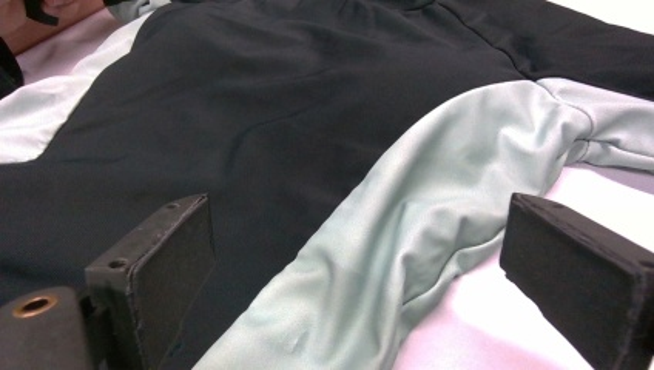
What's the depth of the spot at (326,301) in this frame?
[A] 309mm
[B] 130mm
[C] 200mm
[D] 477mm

B

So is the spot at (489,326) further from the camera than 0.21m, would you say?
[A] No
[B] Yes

A

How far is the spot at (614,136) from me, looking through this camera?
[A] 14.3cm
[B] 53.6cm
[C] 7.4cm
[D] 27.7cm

A

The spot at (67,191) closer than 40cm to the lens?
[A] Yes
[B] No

A

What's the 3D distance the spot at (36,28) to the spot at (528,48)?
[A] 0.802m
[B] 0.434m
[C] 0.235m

B

